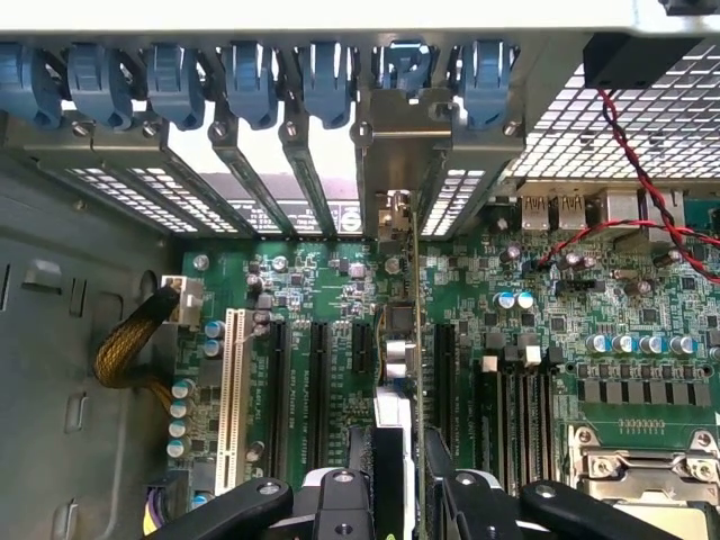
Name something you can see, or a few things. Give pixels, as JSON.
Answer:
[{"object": "yellow braided cable", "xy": [128, 349]}]

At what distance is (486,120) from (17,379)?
0.526 feet

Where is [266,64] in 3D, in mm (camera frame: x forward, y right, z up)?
(111, -23, 53)

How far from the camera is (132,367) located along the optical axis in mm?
189

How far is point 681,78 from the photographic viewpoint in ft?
0.402

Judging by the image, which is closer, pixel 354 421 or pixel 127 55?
pixel 127 55

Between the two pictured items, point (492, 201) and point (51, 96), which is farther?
point (492, 201)

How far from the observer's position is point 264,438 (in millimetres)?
217

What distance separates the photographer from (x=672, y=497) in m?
0.202

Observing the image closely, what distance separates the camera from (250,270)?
0.232 m

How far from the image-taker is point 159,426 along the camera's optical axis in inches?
8.76

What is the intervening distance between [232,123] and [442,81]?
2.36 inches

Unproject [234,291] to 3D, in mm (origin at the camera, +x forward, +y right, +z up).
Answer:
(230, -65, -9)

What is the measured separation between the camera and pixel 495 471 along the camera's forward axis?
210 millimetres

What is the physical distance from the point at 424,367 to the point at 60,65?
0.602ft

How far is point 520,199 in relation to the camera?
0.706 ft

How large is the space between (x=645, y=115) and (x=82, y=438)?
23.1 centimetres

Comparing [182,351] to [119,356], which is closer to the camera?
[119,356]
